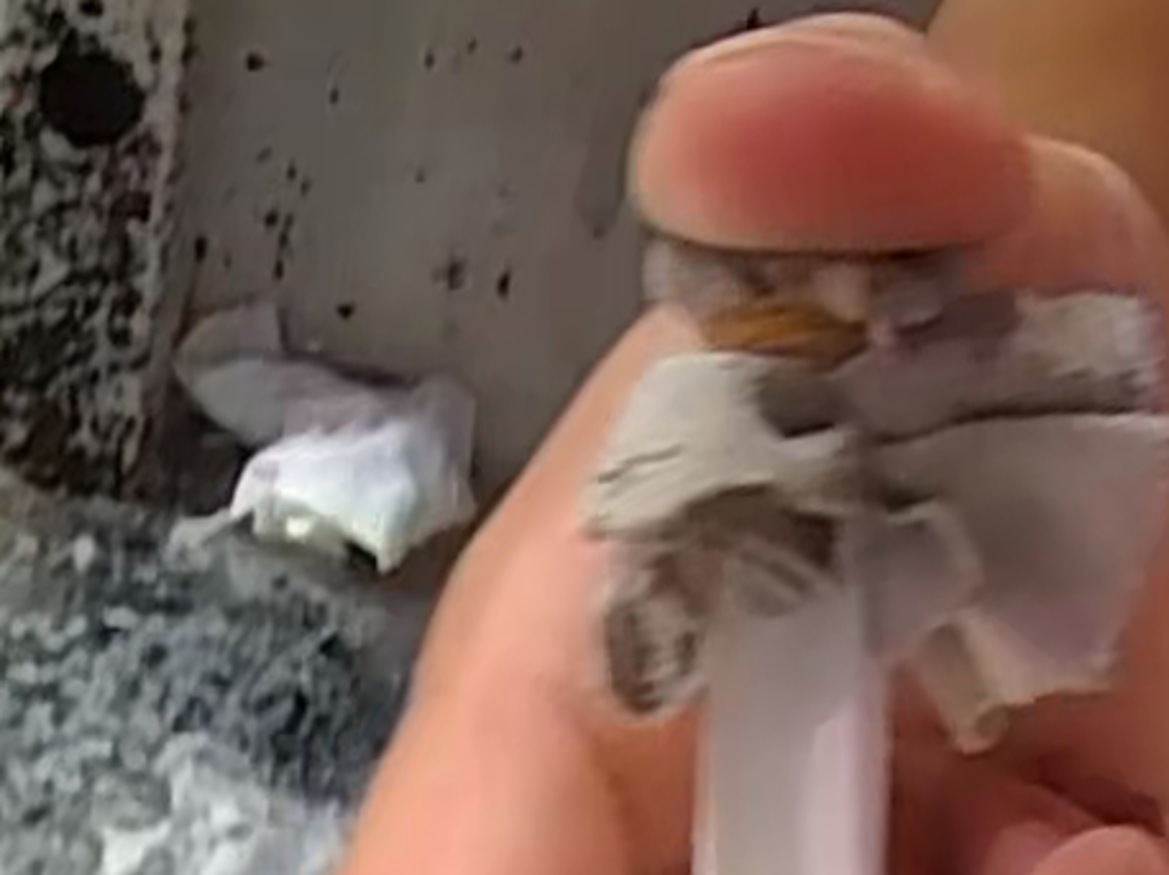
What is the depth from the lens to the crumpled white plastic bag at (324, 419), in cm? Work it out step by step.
Edge pixels: (189, 396), (472, 396)
Physical size parallel to the image plane ≈ 6.5 cm
Apparent size = 472 - 189 = 283 px
Focal length ≈ 1980 px
Depth = focal length · physical size / apparent size = 1980 · 6.5 / 283 = 45.5 cm
